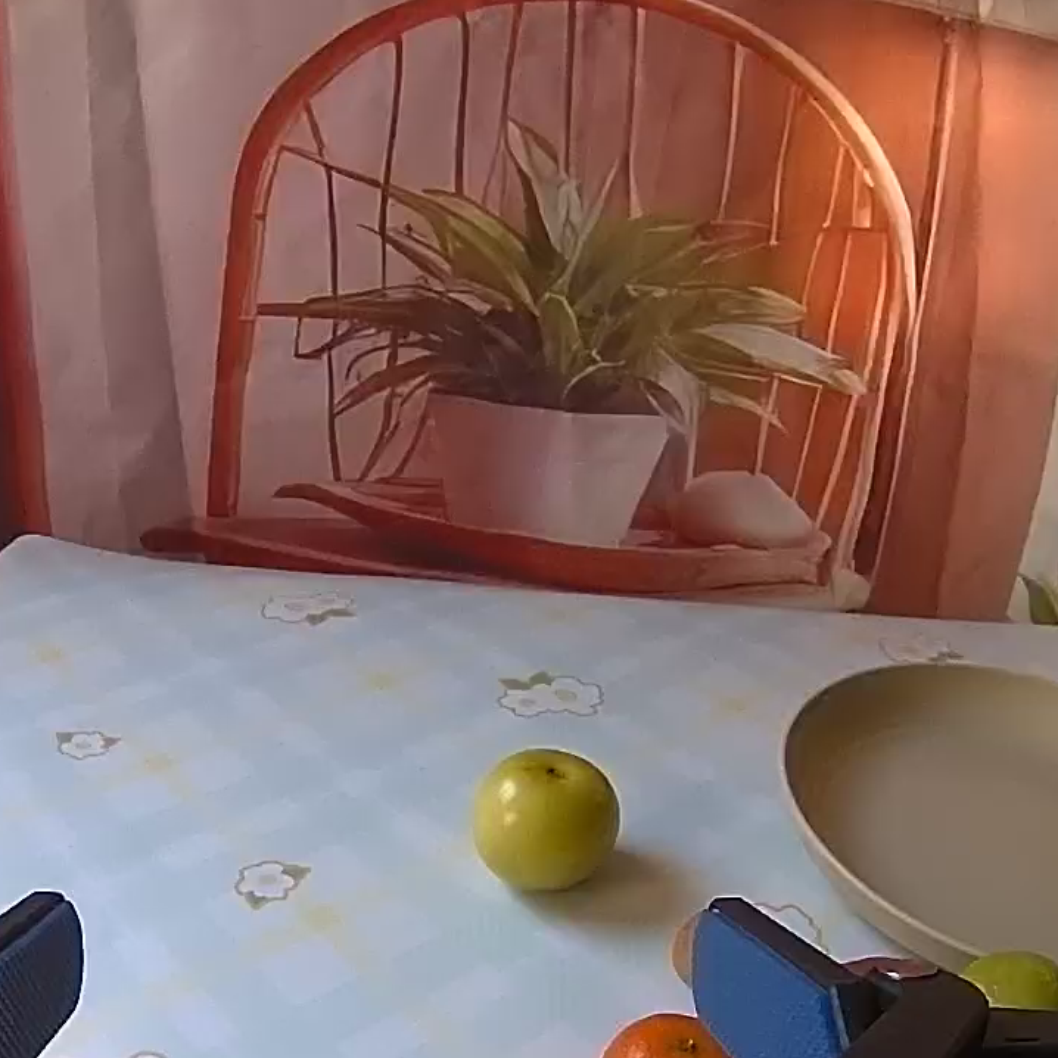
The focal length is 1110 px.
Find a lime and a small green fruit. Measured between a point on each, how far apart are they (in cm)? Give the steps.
Lime: at (1020, 980), depth ≈ 24.9 cm
Small green fruit: at (545, 818), depth ≈ 33.8 cm
Offset across the image ≈ 12.5 cm
Depth offset = 33.8 - 24.9 = 8.9 cm
Distance = sqrt(offset across the image^2 + depth offset^2) = sqrt(12.5^2 + 8.9^2) = 15.3 cm
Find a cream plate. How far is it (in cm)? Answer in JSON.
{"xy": [1017, 818], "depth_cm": 37.3}
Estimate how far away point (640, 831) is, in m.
0.386
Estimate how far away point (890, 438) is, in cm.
60.9
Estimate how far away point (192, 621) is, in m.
0.528
